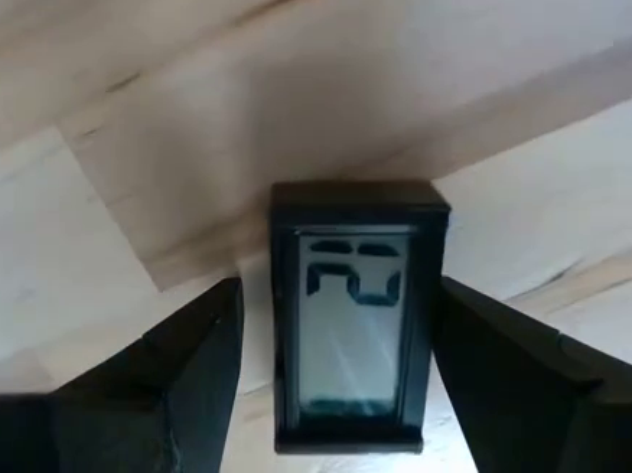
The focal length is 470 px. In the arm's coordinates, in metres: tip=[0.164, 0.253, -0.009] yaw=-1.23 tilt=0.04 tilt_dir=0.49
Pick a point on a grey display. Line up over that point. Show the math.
Grey display: pixel (358, 313)
Spot straight below the gripper: (342, 294)
Offset right in the picture ≈ 0.002 m
Offset up in the picture ≈ 0.000 m
Picture right, in the arm's axes = (cos(yaw), sin(yaw)) = (cos(-1.23), sin(-1.23)) = (0.334, -0.942)
Picture up, in the arm's axes = (-sin(yaw), cos(yaw)) = (0.942, 0.334)
Move = offset right × picture right + offset up × picture up = 0.002 × (0.334, -0.942) + 0.000 × (0.942, 0.334) = (0.001, -0.002) m
Goal = tip + move = (0.164, 0.253) + (0.001, -0.002) = (0.165, 0.251) m
Distance to move = √(0.001² + (-0.002)²) = 0.002 m
Already lined up (within 0.02 m)? 0.002 < 0.02, so yes
